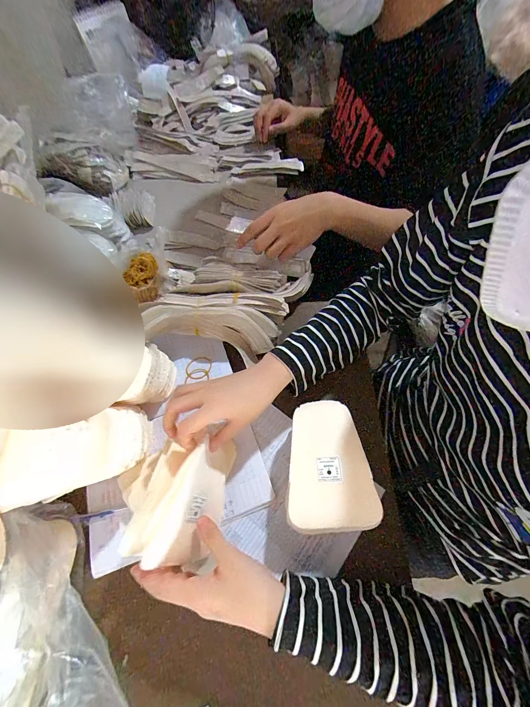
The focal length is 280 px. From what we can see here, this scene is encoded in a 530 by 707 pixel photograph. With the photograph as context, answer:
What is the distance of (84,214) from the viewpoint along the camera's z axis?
48.5 centimetres

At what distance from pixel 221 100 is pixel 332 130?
38.3 cm

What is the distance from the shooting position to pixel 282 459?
1.318 feet

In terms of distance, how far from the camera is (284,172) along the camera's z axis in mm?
679

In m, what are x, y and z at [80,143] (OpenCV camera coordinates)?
(-0.398, -0.451, 0.606)

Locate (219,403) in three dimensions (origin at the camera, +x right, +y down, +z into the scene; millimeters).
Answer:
(-53, 59, 334)

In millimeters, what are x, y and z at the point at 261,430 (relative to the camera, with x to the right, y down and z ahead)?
(-6, 115, 420)

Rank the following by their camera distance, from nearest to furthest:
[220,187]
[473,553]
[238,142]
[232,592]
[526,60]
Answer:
[232,592]
[473,553]
[220,187]
[238,142]
[526,60]

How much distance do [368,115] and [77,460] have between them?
805 millimetres

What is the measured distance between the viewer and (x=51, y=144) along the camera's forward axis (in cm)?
59.0

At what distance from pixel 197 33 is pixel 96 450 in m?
1.168

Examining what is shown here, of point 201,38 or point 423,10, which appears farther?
point 201,38

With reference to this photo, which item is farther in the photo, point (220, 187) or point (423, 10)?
point (220, 187)

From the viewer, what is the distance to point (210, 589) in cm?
26.7

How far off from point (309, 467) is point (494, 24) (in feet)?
5.504

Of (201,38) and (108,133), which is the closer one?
(108,133)

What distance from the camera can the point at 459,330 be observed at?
0.308m

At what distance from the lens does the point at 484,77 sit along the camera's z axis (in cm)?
58.0

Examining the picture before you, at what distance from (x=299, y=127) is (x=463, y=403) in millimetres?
759

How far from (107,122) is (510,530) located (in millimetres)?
1041

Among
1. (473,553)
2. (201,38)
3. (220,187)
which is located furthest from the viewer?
(201,38)

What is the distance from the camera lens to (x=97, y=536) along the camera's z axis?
0.371 metres

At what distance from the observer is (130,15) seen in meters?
0.837
